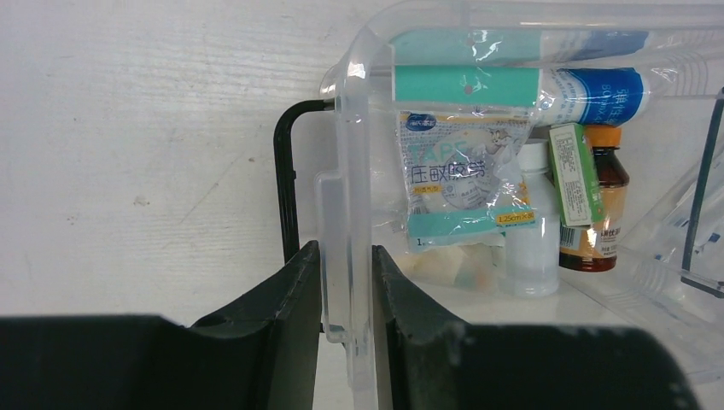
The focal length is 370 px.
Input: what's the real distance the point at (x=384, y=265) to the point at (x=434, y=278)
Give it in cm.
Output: 16.2 centimetres
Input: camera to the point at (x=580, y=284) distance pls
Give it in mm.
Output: 301 millimetres
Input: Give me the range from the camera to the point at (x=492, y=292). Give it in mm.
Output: 270 millimetres
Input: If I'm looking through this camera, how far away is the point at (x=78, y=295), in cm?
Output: 23.1 centimetres
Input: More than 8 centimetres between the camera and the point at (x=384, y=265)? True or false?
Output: True
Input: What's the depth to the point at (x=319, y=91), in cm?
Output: 22.7 centimetres
